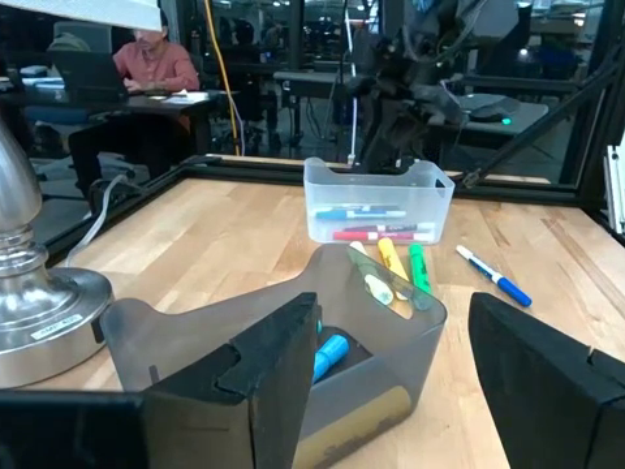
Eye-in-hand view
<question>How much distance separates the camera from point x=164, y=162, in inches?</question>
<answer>90.9</answer>
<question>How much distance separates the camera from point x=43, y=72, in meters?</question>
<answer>2.431</answer>
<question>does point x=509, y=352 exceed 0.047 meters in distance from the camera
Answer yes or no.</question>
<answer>Yes.</answer>
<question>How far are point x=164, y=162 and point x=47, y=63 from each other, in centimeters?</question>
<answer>103.7</answer>
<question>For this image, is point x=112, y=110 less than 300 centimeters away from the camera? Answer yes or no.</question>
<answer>Yes.</answer>
